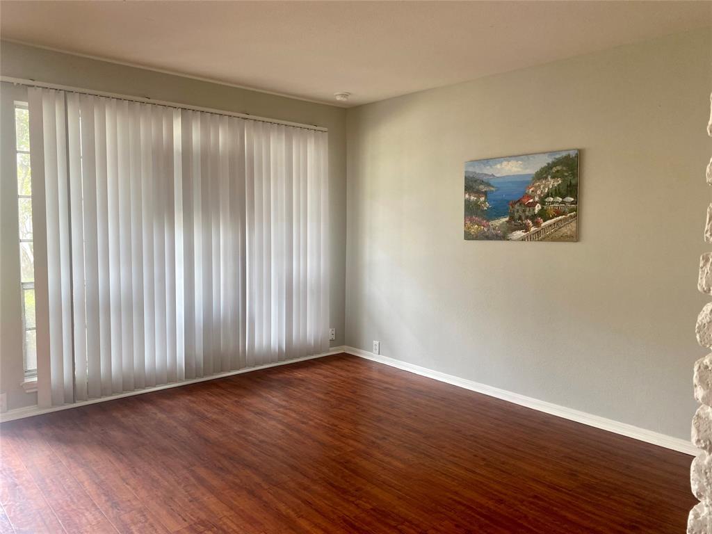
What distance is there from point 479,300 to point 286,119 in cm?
260

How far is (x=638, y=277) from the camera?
354cm

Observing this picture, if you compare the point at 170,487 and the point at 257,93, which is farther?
the point at 257,93

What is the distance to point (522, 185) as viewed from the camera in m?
4.16

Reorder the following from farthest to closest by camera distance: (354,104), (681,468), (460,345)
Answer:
(354,104) → (460,345) → (681,468)

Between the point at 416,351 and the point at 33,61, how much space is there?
156 inches

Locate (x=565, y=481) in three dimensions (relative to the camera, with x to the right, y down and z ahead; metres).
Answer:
(1.19, 1.22, 2.94)

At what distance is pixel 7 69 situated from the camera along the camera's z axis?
3633 mm

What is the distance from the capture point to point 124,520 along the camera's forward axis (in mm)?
2514

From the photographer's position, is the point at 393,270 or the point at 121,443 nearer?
the point at 121,443

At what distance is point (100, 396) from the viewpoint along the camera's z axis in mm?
4121

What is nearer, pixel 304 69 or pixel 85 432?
pixel 85 432

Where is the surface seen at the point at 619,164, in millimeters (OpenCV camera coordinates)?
(1841, -717, 3623)

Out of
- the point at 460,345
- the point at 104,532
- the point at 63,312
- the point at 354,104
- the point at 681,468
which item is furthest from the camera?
the point at 354,104

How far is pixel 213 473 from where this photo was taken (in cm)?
299

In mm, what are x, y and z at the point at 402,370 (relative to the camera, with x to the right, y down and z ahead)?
(468, 1036, 5164)

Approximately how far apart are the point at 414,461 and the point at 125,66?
3707mm

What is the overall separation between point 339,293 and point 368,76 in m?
2.39

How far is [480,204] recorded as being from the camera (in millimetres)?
4457

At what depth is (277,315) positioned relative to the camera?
17.1 feet

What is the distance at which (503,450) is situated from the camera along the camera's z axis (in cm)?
335

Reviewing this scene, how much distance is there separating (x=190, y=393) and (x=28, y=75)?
270 centimetres

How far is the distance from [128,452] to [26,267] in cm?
172
